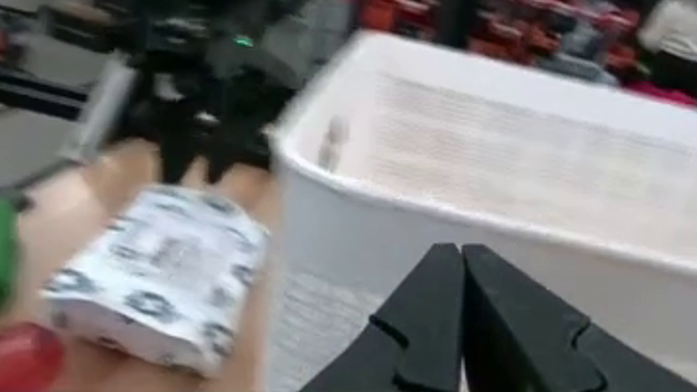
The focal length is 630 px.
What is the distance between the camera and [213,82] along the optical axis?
0.49 m

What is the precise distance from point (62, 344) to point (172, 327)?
61 millimetres

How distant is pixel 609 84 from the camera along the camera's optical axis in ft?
6.59

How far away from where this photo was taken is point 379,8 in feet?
7.56

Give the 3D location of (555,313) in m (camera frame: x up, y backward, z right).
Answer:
(-0.014, -0.075, 0.025)

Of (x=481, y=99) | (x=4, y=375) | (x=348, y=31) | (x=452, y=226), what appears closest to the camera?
(x=452, y=226)

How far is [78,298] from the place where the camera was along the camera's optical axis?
1.183 feet

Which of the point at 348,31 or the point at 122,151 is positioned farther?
the point at 348,31

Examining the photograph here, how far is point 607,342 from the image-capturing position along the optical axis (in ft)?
0.22

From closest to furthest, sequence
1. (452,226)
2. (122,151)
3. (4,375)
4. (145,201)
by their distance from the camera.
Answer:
(452,226) < (4,375) < (145,201) < (122,151)

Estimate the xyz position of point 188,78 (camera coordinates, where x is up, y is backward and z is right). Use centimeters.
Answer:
(9.8, -52.5, -13.2)

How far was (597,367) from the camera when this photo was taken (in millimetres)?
62

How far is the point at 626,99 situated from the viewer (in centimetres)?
39.3

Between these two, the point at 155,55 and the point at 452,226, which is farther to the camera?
the point at 155,55

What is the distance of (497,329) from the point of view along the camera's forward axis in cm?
7.6

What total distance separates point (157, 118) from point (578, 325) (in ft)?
1.76

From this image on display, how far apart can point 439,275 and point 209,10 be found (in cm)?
49.9

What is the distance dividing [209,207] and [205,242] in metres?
0.05

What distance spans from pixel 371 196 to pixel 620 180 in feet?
1.06

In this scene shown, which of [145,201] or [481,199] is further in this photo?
[145,201]

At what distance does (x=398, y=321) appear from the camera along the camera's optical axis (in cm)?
7.4

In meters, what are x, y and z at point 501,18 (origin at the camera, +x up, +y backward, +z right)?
(0.601, -2.054, 0.518)

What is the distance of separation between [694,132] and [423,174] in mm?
181
